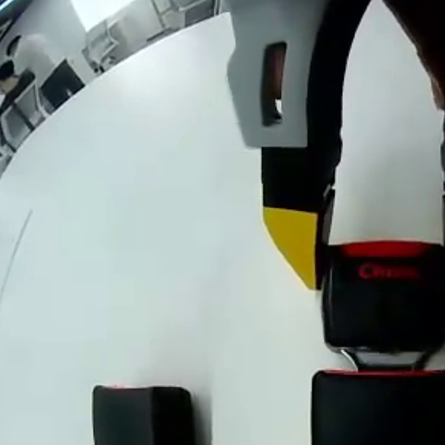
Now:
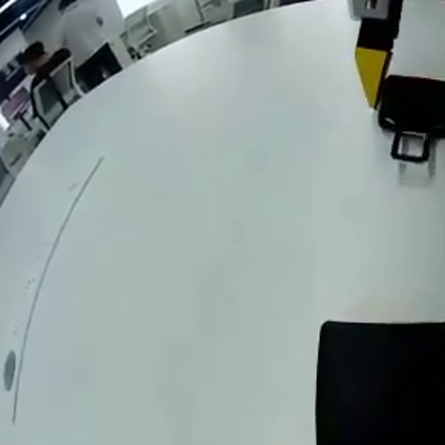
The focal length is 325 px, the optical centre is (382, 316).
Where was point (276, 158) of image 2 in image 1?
[122, 210]
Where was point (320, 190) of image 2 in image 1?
[140, 239]
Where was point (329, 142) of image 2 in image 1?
[158, 187]
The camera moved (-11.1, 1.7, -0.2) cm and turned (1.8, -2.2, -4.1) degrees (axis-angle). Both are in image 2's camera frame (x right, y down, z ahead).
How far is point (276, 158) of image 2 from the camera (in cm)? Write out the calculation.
In image 1: (122, 210)
Lens distortion: too large to triangulate
Estimated depth ≈ 18.6 cm
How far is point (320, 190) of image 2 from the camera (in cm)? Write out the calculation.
In image 1: (140, 239)
Lens distortion: too large to triangulate
Estimated depth ≈ 17.4 cm
